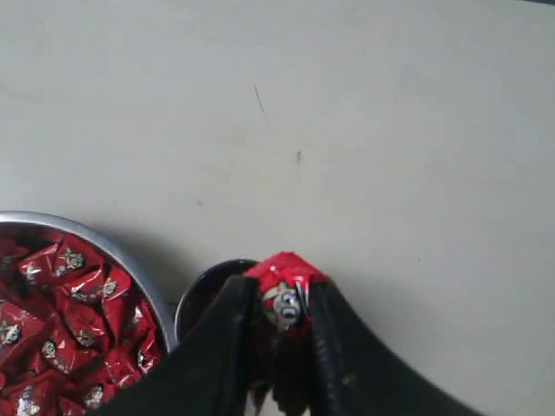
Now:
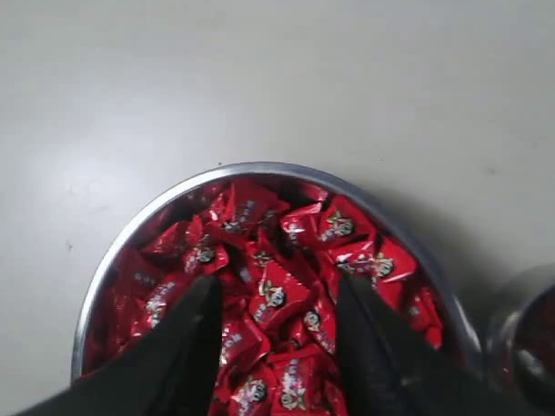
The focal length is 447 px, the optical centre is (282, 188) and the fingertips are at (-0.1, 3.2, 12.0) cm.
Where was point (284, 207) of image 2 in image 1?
[23, 252]
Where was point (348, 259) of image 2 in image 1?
[81, 288]
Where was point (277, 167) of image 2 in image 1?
[11, 215]
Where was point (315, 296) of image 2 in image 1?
[51, 327]
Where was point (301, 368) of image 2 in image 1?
[35, 392]
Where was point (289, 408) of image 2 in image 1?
out of view
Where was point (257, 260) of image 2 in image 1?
out of view
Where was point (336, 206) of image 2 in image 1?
[66, 244]
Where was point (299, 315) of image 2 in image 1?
[37, 347]
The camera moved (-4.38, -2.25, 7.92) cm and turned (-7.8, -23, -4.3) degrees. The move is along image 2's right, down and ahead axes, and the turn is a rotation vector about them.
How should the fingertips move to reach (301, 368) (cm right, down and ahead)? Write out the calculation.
Same point in image 1: (35, 392)
Lens distortion: small
With the camera's turn undone = (35, 392) rotated by (7.8, 23, 4.3) degrees = (232, 293)
Disparity in y = 293 - 368 = -75 px
Pixels from centre = 293 - 188 = 105 px
Depth = (focal length × move down - pixels from centre × move ahead) / disparity = (447 × (-2.25) - 105 × 7.92) / (-75) = (-1005.75 - 831.6) / (-75) = -1837.35 / (-75) = 24.5 cm
Right of the camera = (x - centre x) × depth / focal length = (301 - 282) × 24.5 / 447 = 1.0 cm
Down from the camera = (y - centre y) × depth / focal length = (368 - 188) × 24.5 / 447 = 9.9 cm
From the fingertips = (right, down, depth) - fingertips = (1.0, 9.9, 24.5) - (-0.1, 3.2, 12.0) = (1.1, 6.7, 12.5) cm
Between the fingers? no
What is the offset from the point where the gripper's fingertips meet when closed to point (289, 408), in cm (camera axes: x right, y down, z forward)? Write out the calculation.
Same point in image 1: out of view, so can't triangulate
Estimated depth ≈ 23.5 cm
Right of the camera = (x - centre x) × depth / focal length = (289 - 282) × 23.5 / 447 = 0.4 cm
Down from the camera = (y - centre y) × depth / focal length = (408 - 188) × 23.5 / 447 = 11.6 cm
From the fingertips = (right, down, depth) - fingertips = (0.4, 11.6, 23.5) - (-0.1, 3.2, 12.0) = (0.5, 8.4, 11.5) cm
Between the fingers? no
